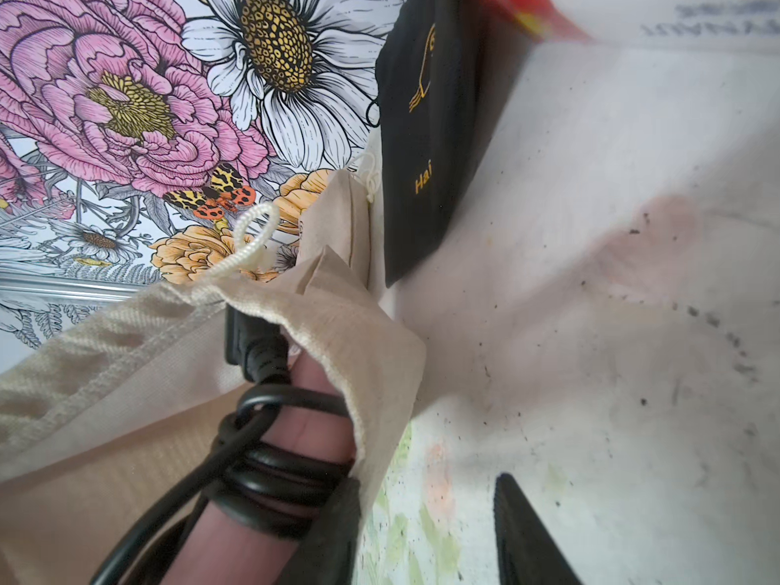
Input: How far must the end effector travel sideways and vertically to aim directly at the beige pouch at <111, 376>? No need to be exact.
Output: 124 millimeters left; 5 millimeters up
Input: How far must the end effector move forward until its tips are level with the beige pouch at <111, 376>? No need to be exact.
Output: 41 millimeters
